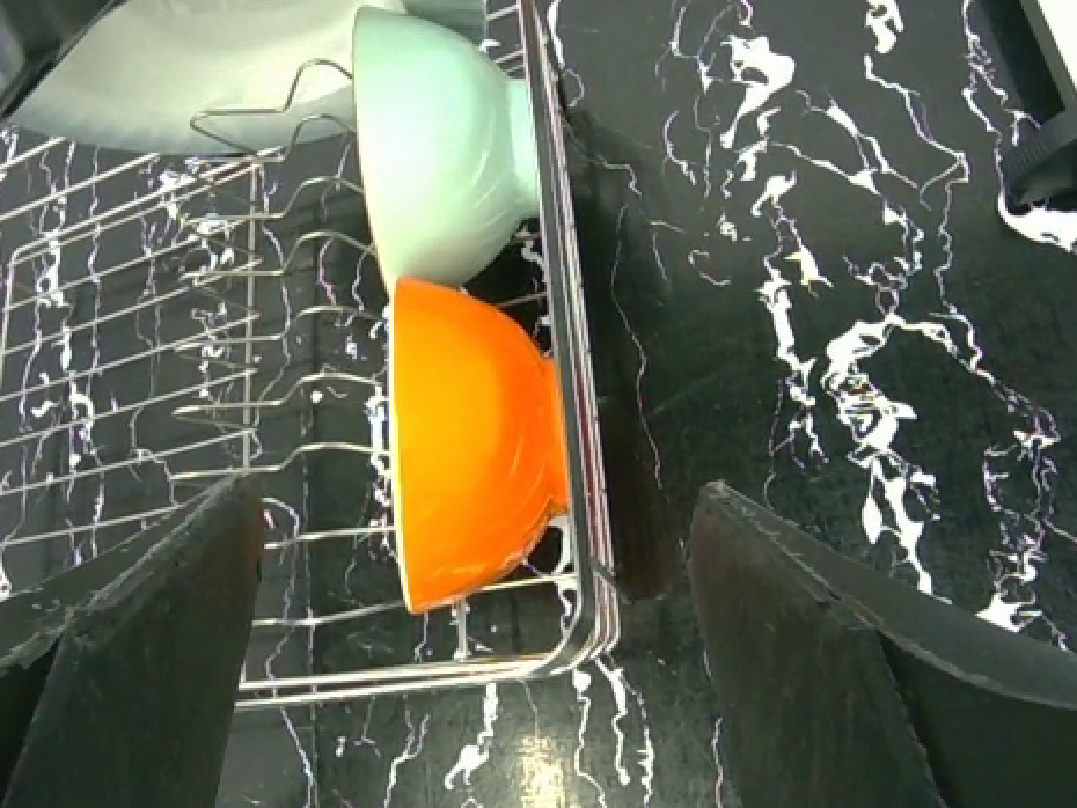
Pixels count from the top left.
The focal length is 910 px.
### Pretend the robot grabs the orange-outside cream bowl at (475,399) and brings it to the rack at (160,325). Does the gripper carry it left or right in the frame?
Left.

### The orange-outside cream bowl at (475,399) doesn't move, so does the rack at (160,325) have to travel farther from the camera or closer to the camera to get to it?
Closer.

